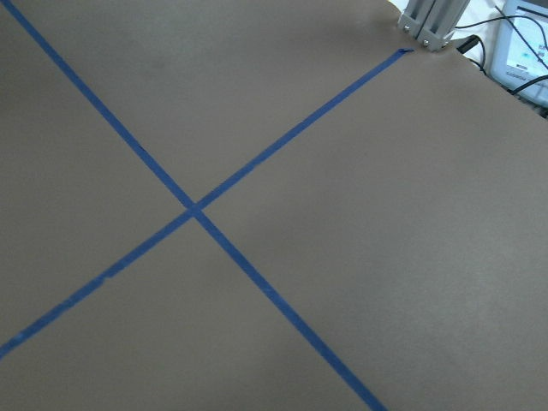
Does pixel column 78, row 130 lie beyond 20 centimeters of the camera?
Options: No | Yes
Yes
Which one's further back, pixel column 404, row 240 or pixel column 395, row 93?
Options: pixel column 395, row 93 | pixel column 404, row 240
pixel column 395, row 93
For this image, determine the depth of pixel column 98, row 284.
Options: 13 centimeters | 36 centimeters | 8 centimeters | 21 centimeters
36 centimeters
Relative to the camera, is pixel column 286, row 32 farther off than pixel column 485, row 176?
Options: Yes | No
Yes
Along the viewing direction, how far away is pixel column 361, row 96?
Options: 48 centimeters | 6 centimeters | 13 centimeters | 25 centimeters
48 centimeters
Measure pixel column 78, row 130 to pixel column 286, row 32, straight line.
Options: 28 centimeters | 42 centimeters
28 centimeters
